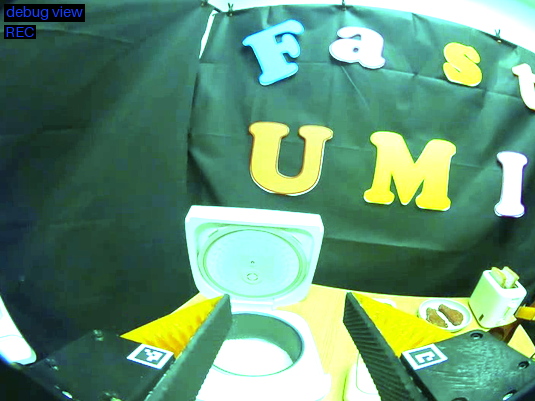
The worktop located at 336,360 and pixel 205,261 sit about 15.1 inches from each other.
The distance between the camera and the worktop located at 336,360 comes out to 16.4 inches.
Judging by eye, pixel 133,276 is 31.2 inches from the camera.
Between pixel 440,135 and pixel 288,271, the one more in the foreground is pixel 288,271.
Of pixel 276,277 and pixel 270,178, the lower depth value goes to pixel 276,277.
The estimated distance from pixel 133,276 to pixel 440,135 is 50.5 inches.
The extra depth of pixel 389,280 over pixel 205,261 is 14.9 inches.
